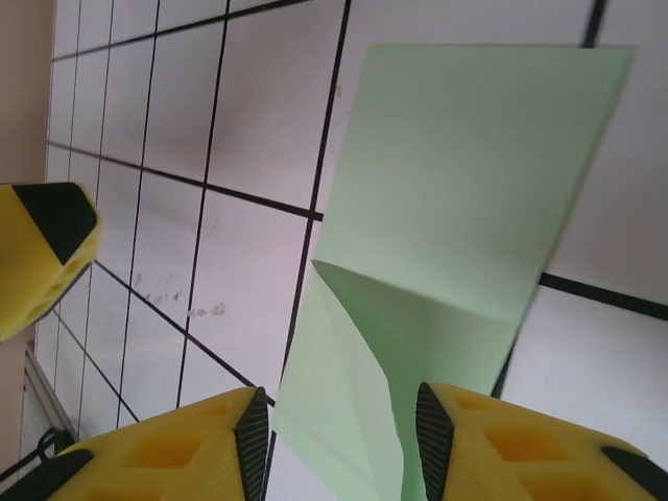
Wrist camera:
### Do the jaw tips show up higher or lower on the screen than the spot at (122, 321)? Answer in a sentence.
In the photo, the jaw tips appear lower than the spot at (122, 321).

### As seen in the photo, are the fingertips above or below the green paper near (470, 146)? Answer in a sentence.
The fingertips appear below the green paper near (470, 146) in the photo.

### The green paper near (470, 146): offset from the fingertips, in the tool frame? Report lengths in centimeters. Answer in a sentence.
It's 4 cm right, 4 cm up and 7 cm forward in the gripper's frame.

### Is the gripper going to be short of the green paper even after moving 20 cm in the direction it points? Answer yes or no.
no

